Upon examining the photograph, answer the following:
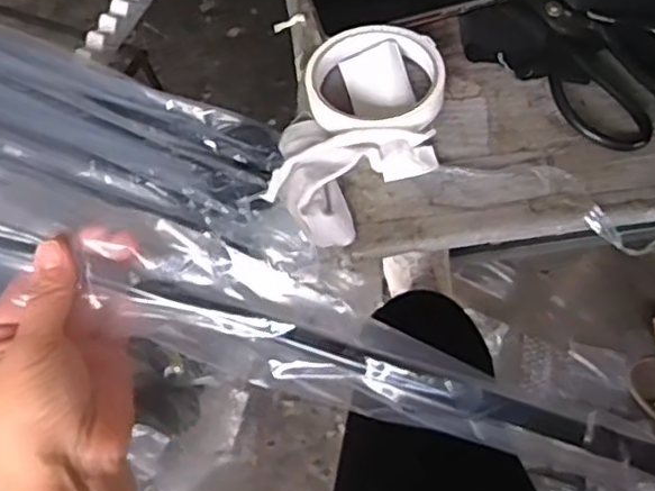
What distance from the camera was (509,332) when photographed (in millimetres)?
1124

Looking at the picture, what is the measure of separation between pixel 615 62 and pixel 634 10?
0.146 feet

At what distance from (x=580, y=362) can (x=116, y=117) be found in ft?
2.564

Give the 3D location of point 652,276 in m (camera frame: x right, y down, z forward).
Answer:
(0.541, 0.050, 1.135)

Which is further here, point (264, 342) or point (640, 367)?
point (640, 367)

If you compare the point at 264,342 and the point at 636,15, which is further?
the point at 636,15

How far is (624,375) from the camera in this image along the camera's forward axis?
1.076 metres

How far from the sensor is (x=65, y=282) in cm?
34.3

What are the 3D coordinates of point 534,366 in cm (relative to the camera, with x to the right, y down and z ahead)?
(33.0, 18.7, 111.1)

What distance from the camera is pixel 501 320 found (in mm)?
1138

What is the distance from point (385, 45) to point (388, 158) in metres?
0.081

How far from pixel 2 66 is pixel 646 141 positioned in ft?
2.205

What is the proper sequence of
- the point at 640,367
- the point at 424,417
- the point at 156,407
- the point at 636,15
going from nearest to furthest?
the point at 424,417
the point at 636,15
the point at 156,407
the point at 640,367

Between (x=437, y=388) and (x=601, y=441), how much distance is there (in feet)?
0.259

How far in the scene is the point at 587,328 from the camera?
1.134m

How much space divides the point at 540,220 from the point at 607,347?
80.2 cm

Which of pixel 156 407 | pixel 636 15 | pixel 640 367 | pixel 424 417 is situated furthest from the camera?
pixel 640 367

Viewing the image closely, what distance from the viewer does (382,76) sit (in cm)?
44.4

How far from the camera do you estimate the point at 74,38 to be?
848 mm

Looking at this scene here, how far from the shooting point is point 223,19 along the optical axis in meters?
1.451

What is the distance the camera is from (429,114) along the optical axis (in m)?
0.428

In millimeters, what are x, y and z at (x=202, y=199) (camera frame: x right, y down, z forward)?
(-118, -48, 699)
